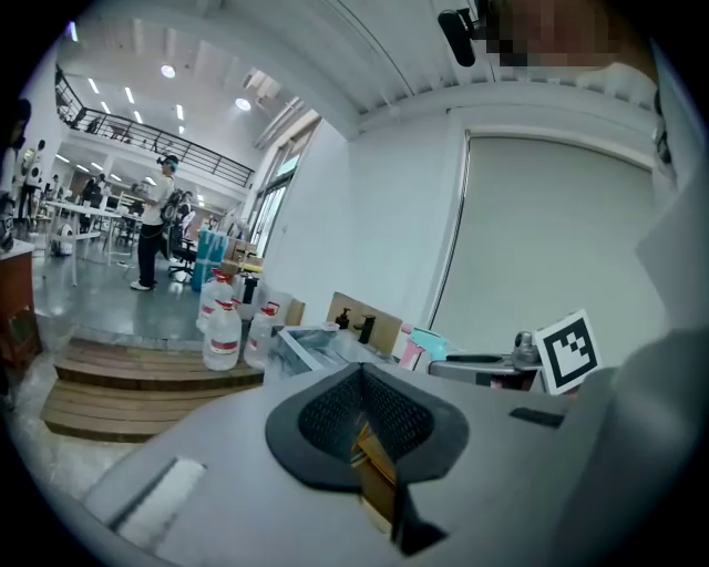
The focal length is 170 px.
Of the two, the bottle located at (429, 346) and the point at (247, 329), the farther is the point at (247, 329).
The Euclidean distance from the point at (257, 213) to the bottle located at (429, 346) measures 564 centimetres.
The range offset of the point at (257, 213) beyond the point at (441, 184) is 350 centimetres.
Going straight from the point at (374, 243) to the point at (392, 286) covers 35 centimetres.
